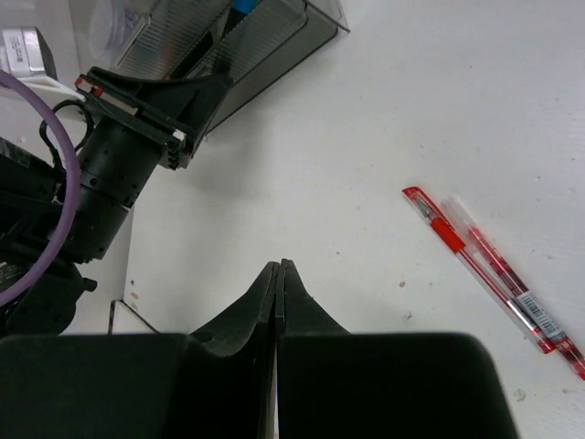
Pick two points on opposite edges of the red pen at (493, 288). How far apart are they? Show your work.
Real size ≈ 14.6 cm
Edges: (409, 187), (547, 352)
Size in pixels = √((547 − 409)² + (352 − 187)²) = 215 px
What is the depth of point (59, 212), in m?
0.260
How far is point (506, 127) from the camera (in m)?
0.253
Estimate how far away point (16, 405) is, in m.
0.030
